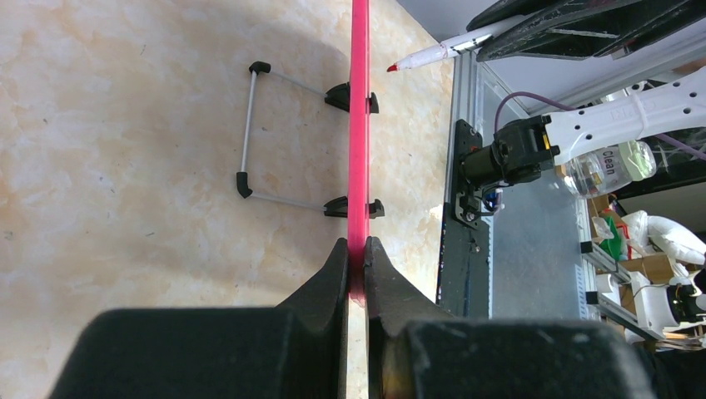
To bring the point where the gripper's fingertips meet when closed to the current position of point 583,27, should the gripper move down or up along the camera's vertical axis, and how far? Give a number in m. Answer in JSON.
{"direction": "up", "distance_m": 0.115}

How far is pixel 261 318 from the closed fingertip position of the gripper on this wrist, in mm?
117

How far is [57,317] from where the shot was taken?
244 millimetres

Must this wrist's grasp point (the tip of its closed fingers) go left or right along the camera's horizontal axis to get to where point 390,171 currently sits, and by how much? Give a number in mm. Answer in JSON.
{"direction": "right", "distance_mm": 43}

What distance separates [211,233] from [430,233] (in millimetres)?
313

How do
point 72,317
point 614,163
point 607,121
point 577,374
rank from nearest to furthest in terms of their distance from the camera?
1. point 577,374
2. point 72,317
3. point 607,121
4. point 614,163

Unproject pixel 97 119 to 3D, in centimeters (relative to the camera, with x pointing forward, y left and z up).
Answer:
(28.8, 21.2, 6.5)

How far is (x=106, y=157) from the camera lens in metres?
0.29

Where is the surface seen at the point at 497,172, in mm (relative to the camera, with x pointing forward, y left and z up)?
(563, -217, 42)

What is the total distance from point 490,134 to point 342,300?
722mm

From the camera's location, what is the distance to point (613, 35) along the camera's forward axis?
0.662ft

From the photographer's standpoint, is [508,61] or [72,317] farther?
[508,61]

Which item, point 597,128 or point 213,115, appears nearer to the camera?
point 213,115

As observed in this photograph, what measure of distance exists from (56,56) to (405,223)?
1.313 feet

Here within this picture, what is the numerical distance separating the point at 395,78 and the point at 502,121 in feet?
1.09

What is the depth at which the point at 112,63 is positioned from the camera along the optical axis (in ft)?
1.00

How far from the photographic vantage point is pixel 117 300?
0.27m

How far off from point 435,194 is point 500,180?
0.377 ft

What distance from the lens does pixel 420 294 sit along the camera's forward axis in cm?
8.7

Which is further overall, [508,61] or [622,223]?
[622,223]

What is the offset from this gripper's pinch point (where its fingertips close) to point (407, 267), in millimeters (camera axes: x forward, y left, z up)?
(331, -65, -71)

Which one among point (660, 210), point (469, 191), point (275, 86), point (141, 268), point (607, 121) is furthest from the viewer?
point (660, 210)

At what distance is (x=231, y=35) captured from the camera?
390 millimetres

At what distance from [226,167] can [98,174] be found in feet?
0.34

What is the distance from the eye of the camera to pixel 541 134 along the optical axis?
50.1 centimetres

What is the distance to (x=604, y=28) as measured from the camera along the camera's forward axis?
199 millimetres

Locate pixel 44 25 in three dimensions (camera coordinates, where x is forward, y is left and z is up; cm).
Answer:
(28.1, 24.8, 13.8)
